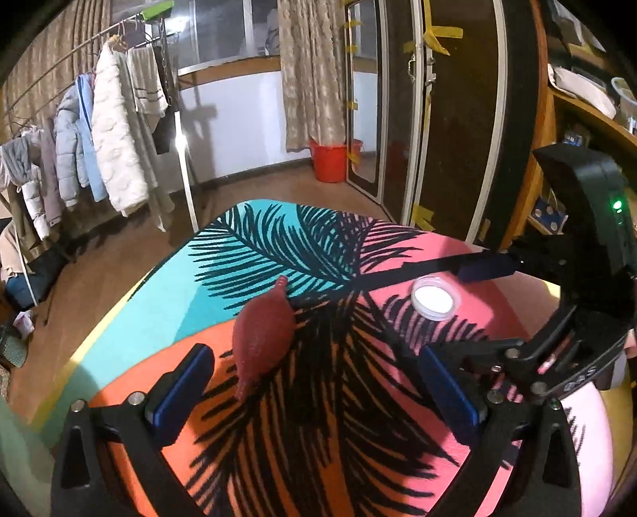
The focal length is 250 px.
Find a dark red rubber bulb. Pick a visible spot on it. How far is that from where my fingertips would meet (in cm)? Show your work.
Where the fingertips would meet: pixel (313, 339), depth ≈ 13.1 cm
Dark red rubber bulb: pixel (262, 334), depth ≈ 13.6 cm
Ahead = object depth - fingertip depth = 13.6 - 13.1 = 0.5 cm
Right of the fingertips ≈ -3.0 cm
Down from the fingertips ≈ -0.1 cm
Straight-line distance = √(ahead² + right² + down²) = √(0.5² + (-3.0)² + (-0.1)²) = 3.0 cm
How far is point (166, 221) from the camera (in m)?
0.84
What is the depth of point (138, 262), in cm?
114.6
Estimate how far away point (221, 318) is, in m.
0.18
